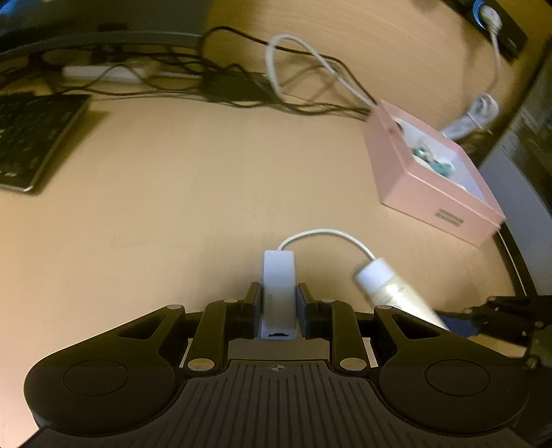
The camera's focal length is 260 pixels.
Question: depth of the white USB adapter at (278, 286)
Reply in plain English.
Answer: The white USB adapter at (278, 286) lies at roughly 15.3 centimeters from the camera.

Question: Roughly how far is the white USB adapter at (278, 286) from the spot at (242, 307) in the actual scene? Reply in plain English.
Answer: The direct distance between the white USB adapter at (278, 286) and the spot at (242, 307) works out to 5.1 centimeters.

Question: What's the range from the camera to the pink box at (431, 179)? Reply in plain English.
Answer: The pink box at (431, 179) has a depth from the camera of 25.1 centimeters.

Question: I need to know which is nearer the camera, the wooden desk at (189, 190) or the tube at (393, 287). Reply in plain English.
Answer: Of the wooden desk at (189, 190) and the tube at (393, 287), nearest the camera position is the tube.

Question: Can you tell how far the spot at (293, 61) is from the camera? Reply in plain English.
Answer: The range from the camera to the spot at (293, 61) is 36.7 centimeters.

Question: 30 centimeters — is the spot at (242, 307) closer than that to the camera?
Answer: yes

